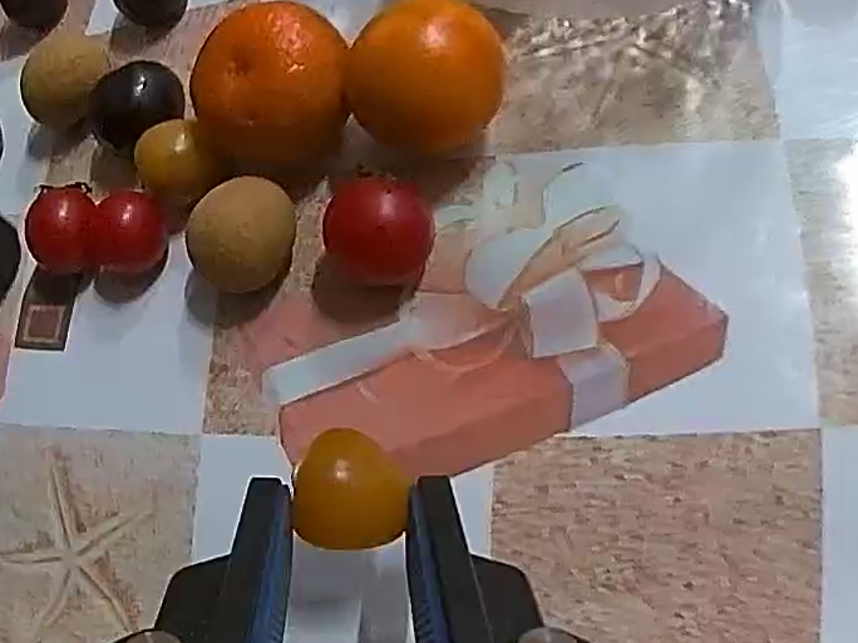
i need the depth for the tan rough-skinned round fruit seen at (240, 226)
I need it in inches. around 6.4 in
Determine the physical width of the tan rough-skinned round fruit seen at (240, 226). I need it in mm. around 24 mm
